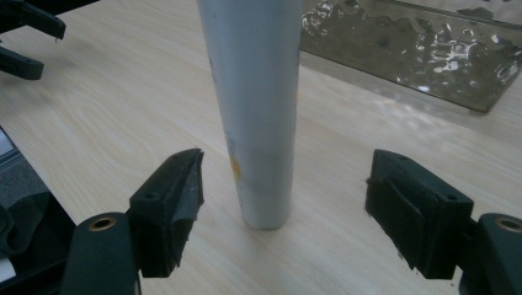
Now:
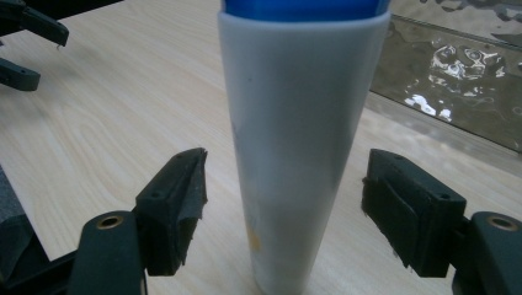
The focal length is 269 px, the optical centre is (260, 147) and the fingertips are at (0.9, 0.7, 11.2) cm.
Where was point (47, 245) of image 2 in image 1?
[64, 203]
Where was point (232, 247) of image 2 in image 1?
[223, 196]
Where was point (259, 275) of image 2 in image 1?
[245, 212]
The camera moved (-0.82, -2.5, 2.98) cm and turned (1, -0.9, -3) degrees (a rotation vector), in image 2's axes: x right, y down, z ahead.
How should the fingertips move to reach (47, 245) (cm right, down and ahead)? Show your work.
In image 1: (64, 203)
Lens distortion: small
Without the rotation = (64, 203) rotated by (-1, 0.9, 3) degrees = (67, 197)
Disparity in y = 197 − 245 = -48 px
Pixels from centre = 197 − 147 = 50 px
Depth = (focal length × move down − pixels from centre × move ahead) ÷ disparity = (269 × (-2.5) − 50 × 2.98) ÷ (-48) = (-672.5 − 149) ÷ (-48) = -821.5 ÷ (-48) = 17.1 cm
Right of the camera ≈ -13.7 cm
Down from the camera ≈ 6.3 cm
From the fingertips = (right, down, depth) − fingertips = (-13.7, 6.3, 17.1) − (0.9, 0.7, 11.2) = (-14.6, 5.6, 5.9) cm
Would the fingertips close on that exact spot? no
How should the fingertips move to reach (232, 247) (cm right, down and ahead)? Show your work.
In image 1: (223, 196)
Lens distortion: small
Without the rotation = (223, 196) rotated by (-1, 0.9, 3) degrees = (225, 199)
Disparity in y = 199 − 247 = -48 px
Pixels from centre = 199 − 147 = 52 px
Depth = (focal length × move down − pixels from centre × move ahead) ÷ disparity = (269 × (-2.5) − 52 × 2.98) ÷ (-48) = (-672.5 − 154.96) ÷ (-48) = -827.46 ÷ (-48) = 17.2 cm
Right of the camera = (x − centre x) × depth ÷ focal length = (232 − 260) × 17.2 ÷ 269 = -1.8 cm
Down from the camera = (y − centre y) × depth ÷ focal length = (247 − 147) × 17.2 ÷ 269 = 6.4 cm
From the fingertips = (right, down, depth) − fingertips = (-1.8, 6.4, 17.2) − (0.9, 0.7, 11.2) = (-2.7, 5.7, 6.0) cm
Would the fingertips close on that exact spot? no
